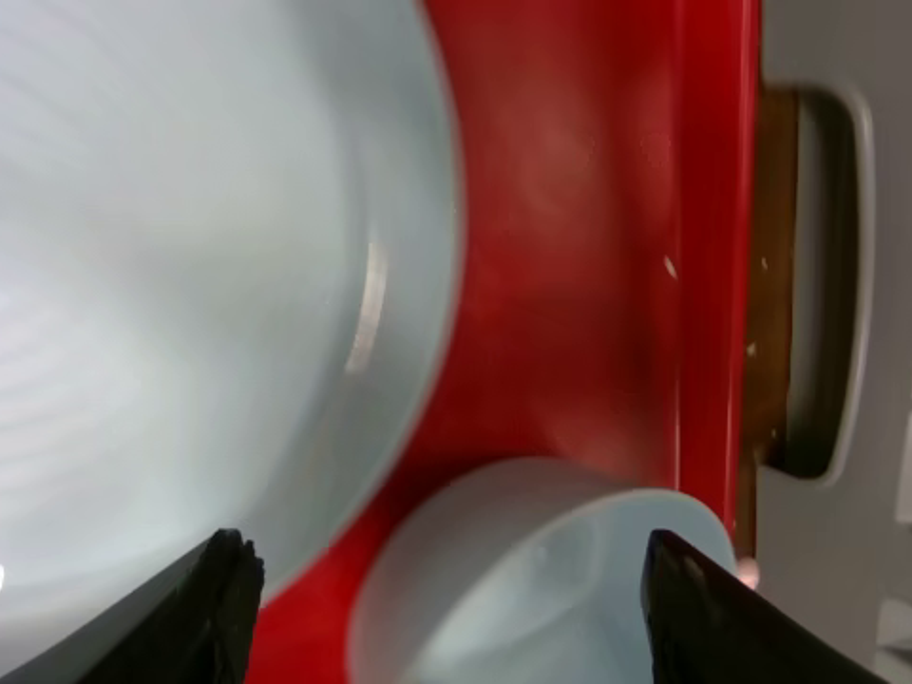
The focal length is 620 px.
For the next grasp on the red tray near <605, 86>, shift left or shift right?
right
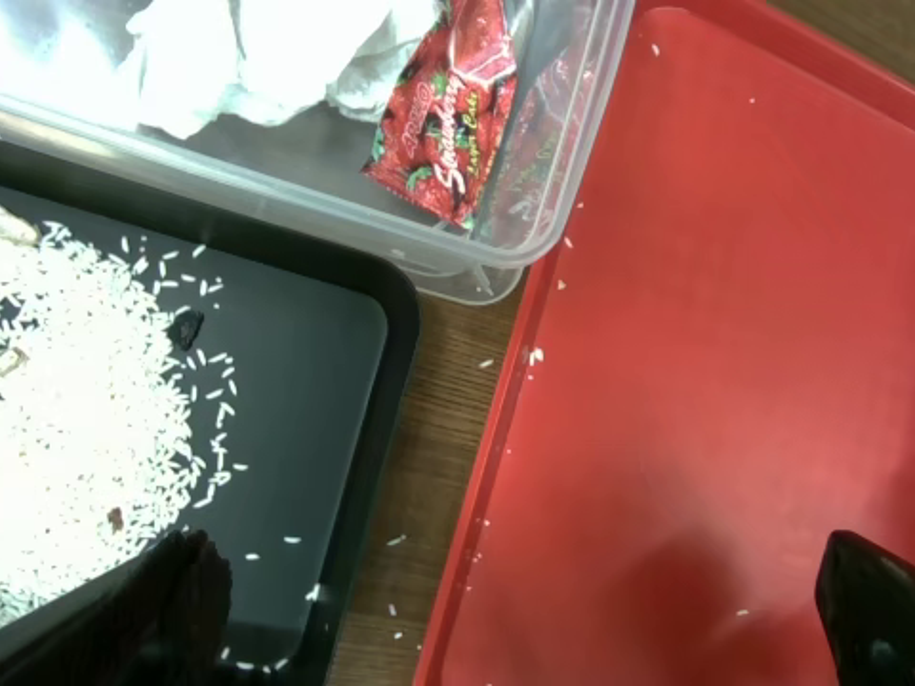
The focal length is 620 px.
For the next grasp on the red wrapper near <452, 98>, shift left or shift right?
left
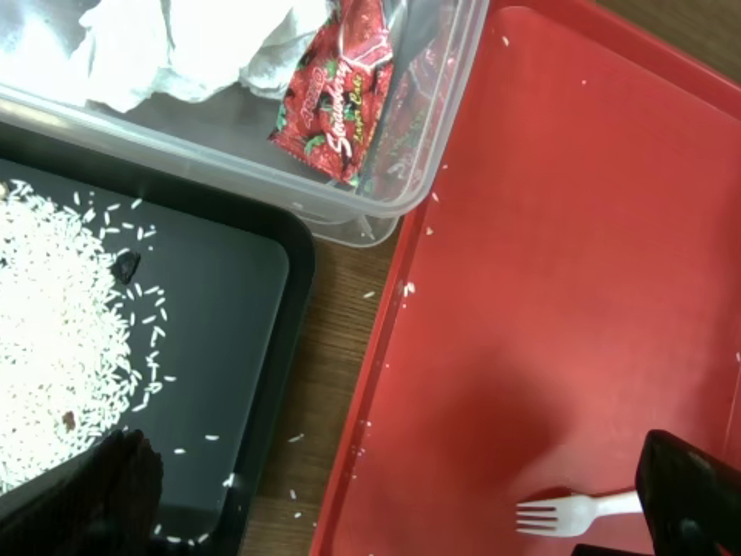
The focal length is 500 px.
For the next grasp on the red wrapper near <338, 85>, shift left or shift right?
left
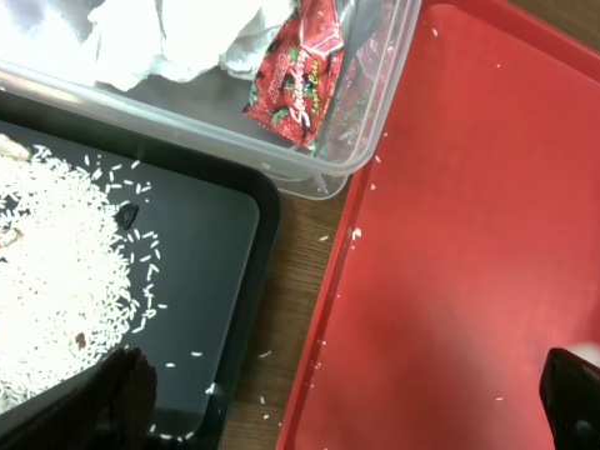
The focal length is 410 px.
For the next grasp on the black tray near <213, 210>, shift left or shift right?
left
